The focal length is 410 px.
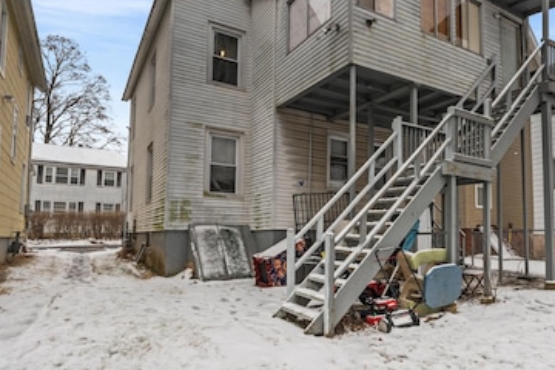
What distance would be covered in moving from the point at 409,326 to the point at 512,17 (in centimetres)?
1014

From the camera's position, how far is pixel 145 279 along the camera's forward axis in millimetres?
10285

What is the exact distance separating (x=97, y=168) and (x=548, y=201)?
112 feet

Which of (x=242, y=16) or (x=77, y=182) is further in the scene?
(x=77, y=182)

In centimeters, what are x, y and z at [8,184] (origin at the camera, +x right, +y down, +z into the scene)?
(-710, 4, 1223)

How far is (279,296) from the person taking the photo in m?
7.62

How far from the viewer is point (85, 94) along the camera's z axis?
1335 inches

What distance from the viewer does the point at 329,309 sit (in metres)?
5.06

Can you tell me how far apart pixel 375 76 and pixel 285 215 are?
4.16m

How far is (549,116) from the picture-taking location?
8546 mm

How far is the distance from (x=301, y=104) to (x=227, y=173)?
9.31 ft

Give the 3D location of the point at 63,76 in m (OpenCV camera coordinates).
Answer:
(-15.07, -7.71, 32.78)

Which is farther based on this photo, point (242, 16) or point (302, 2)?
point (242, 16)

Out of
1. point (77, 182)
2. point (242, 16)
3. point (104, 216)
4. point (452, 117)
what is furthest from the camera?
point (77, 182)

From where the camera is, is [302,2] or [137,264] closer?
[302,2]

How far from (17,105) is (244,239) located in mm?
7636

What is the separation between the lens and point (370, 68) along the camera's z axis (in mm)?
8541

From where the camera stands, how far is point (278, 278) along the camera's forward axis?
892 cm

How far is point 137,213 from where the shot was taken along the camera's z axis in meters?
15.1

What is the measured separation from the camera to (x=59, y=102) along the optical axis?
3324cm

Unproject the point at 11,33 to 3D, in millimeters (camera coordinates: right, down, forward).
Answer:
(-6698, -3851, 11943)

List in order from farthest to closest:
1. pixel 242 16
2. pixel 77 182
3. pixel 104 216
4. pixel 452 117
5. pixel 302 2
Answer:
1. pixel 77 182
2. pixel 104 216
3. pixel 242 16
4. pixel 302 2
5. pixel 452 117

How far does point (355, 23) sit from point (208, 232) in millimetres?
6173
